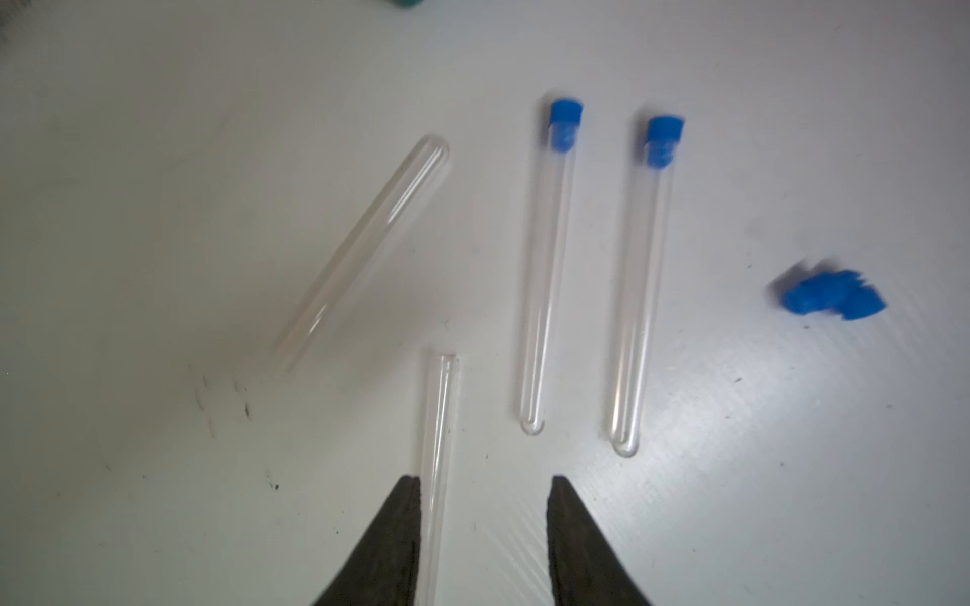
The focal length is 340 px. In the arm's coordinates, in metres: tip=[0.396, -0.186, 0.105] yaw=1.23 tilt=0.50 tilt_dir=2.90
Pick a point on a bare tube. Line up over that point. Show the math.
Bare tube: at (385, 219)
Where the gripper would land: (493, 404)
Offset right in the image ≈ -0.058 m
Offset up in the image ≈ 0.096 m
Image right, in the arm's axes = (cos(yaw), sin(yaw)) = (cos(1.23), sin(1.23)) = (0.334, 0.942)
Image up, in the arm's axes = (-sin(yaw), cos(yaw)) = (-0.942, 0.334)
Move = offset right × image right + offset up × image up = -0.058 × (0.334, 0.942) + 0.096 × (-0.942, 0.334) = (-0.110, -0.023) m
Target = tip + move = (0.396, -0.186) + (-0.110, -0.023) = (0.286, -0.209) m
Length of the move = √((-0.110)² + (-0.023)²) = 0.112 m
Lined up already (within 0.02 m)? 0.112 ≥ 0.02, so no
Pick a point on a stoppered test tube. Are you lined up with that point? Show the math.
Stoppered test tube: at (655, 169)
Where the gripper would land: (493, 404)
Offset right in the image ≈ 0.087 m
Offset up in the image ≈ 0.117 m
Image right, in the arm's axes = (cos(yaw), sin(yaw)) = (cos(1.23), sin(1.23)) = (0.334, 0.942)
Image up, in the arm's axes = (-sin(yaw), cos(yaw)) = (-0.942, 0.334)
Move = offset right × image right + offset up × image up = 0.087 × (0.334, 0.942) + 0.117 × (-0.942, 0.334) = (-0.081, 0.121) m
Target = tip + move = (0.396, -0.186) + (-0.081, 0.121) = (0.315, -0.065) m
Length of the move = √((-0.081)² + 0.121²) = 0.146 m
Lined up (within 0.02 m)? 0.146 ≥ 0.02, so no
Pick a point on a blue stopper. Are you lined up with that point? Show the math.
Blue stopper: at (567, 108)
Where the gripper would land: (493, 404)
Offset right in the image ≈ 0.040 m
Offset up in the image ≈ 0.145 m
Image right, in the arm's axes = (cos(yaw), sin(yaw)) = (cos(1.23), sin(1.23)) = (0.334, 0.942)
Image up, in the arm's axes = (-sin(yaw), cos(yaw)) = (-0.942, 0.334)
Move = offset right × image right + offset up × image up = 0.040 × (0.334, 0.942) + 0.145 × (-0.942, 0.334) = (-0.123, 0.086) m
Target = tip + move = (0.396, -0.186) + (-0.123, 0.086) = (0.273, -0.100) m
Length of the move = √((-0.123)² + 0.086²) = 0.150 m
Lined up (within 0.02 m)? 0.150 ≥ 0.02, so no
